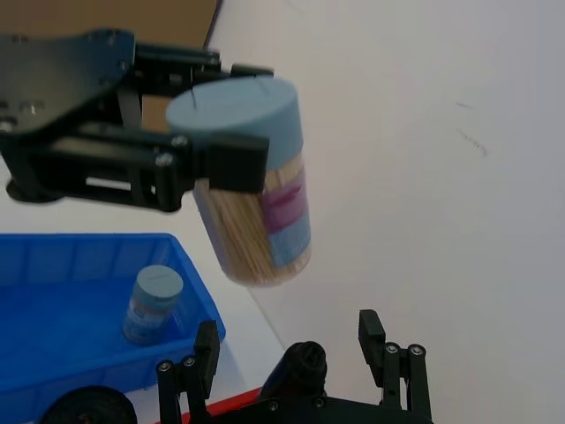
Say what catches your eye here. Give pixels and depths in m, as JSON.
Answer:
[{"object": "held tub", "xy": [257, 195], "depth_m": 0.141}]

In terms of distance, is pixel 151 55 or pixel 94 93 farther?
pixel 151 55

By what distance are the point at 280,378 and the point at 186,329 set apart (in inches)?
6.96

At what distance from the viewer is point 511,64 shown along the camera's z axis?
284 mm

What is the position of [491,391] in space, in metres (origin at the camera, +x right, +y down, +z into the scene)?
(0.177, 0.150, 0.288)

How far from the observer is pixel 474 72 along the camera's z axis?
0.31m

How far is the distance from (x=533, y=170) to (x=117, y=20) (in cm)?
62.9

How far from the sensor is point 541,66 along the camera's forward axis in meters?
0.27

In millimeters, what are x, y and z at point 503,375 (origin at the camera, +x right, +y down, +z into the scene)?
(183, 134, 282)

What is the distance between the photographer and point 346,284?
16.02 inches

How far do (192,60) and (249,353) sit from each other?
384 millimetres

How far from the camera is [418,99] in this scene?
1.133ft

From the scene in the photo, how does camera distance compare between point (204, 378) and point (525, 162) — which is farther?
point (525, 162)

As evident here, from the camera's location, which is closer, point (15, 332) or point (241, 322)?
point (15, 332)

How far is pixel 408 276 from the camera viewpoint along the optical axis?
348 mm

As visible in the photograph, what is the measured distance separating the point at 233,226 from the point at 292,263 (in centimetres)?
3.2

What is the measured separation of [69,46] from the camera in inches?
5.67

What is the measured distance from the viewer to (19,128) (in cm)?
10.7
